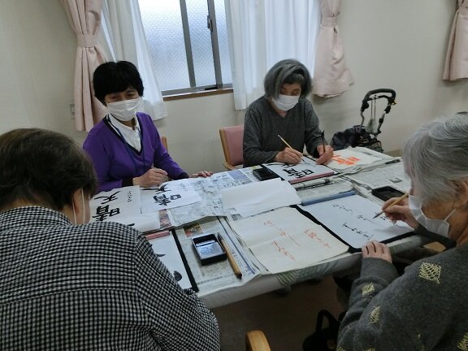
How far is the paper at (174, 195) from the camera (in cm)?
150.2
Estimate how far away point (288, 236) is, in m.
1.074
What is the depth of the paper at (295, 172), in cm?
170.8
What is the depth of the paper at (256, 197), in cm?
139.8
